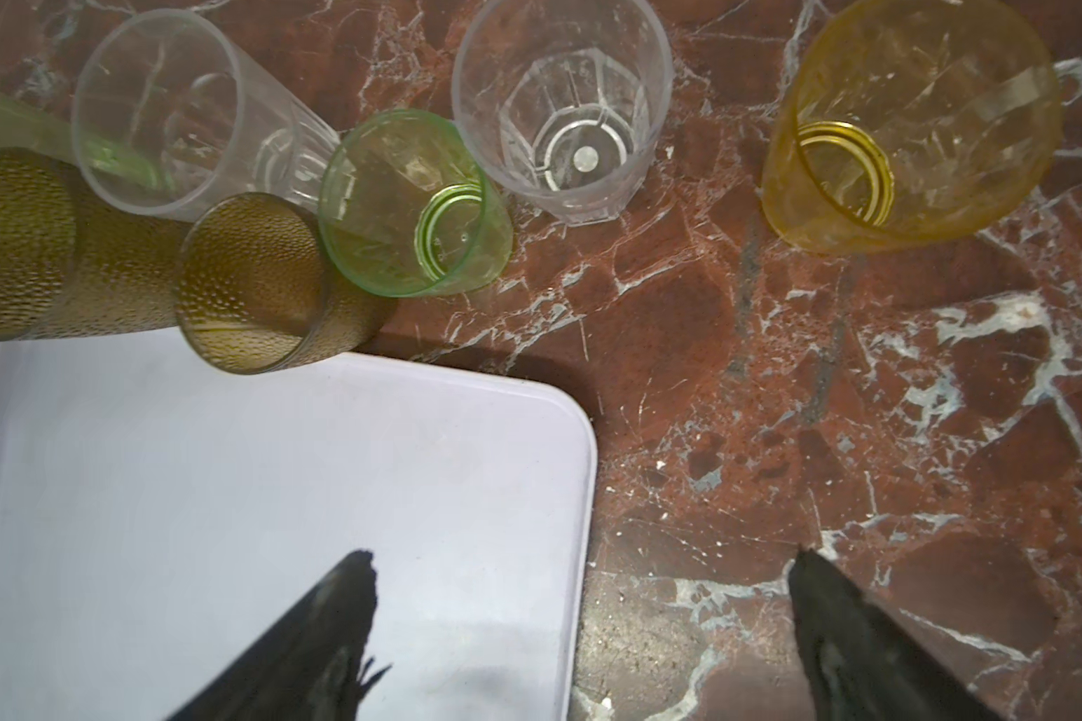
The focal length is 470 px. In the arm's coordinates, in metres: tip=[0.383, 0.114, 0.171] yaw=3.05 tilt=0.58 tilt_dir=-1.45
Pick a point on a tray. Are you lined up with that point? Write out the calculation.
Tray: pixel (176, 488)
Spot straight below the gripper: (623, 437)
Error right in the picture ≈ -0.269 m
Error up in the picture ≈ -0.036 m
Picture right, in the arm's axes = (cos(yaw), sin(yaw)) = (cos(3.05), sin(3.05)) = (-0.996, 0.091)
Picture up, in the arm's axes = (-sin(yaw), cos(yaw)) = (-0.091, -0.996)
Move = error right · picture right + error up · picture up = -0.269 · (-0.996, 0.091) + (-0.036) · (-0.091, -0.996) = (0.271, 0.011) m
Target = tip + move = (0.383, 0.114) + (0.271, 0.011) = (0.654, 0.125) m
Length of the move = √(0.271² + 0.011²) = 0.271 m
Lined up (within 0.02 m)? 0.271 ≥ 0.02, so no
